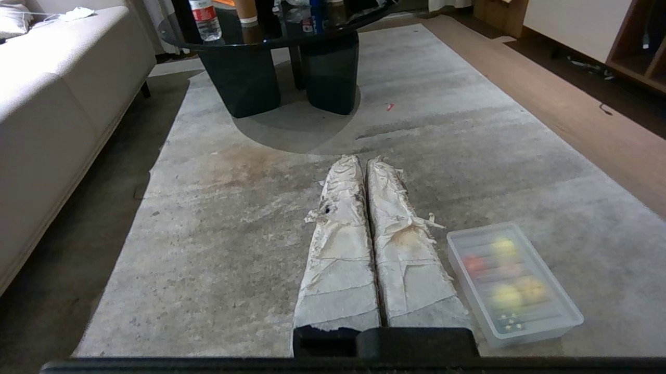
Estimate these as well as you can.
| pixel (590, 33) or pixel (513, 70) nearer camera | pixel (590, 33) |
| distance camera to pixel (619, 60) | 4.3 ft |
| depth to pixel (228, 134) | 4.7 ft |
| camera depth of pixel (607, 80) | 4.8 ft |
